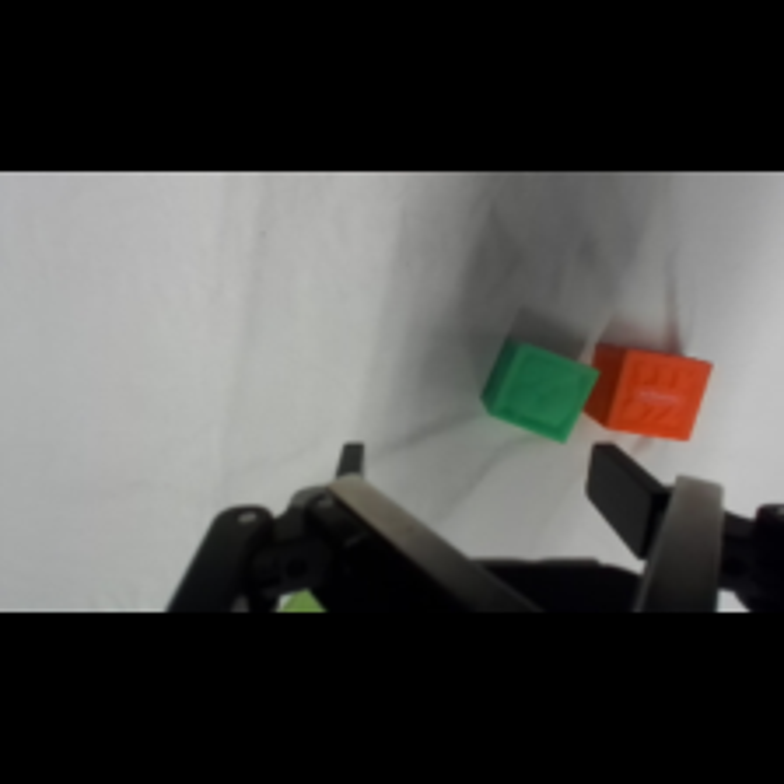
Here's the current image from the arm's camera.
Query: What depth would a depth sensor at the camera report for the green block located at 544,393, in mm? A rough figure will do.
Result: roughly 305 mm
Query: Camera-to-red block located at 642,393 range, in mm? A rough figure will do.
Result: roughly 288 mm
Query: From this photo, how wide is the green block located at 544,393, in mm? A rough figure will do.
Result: roughly 66 mm
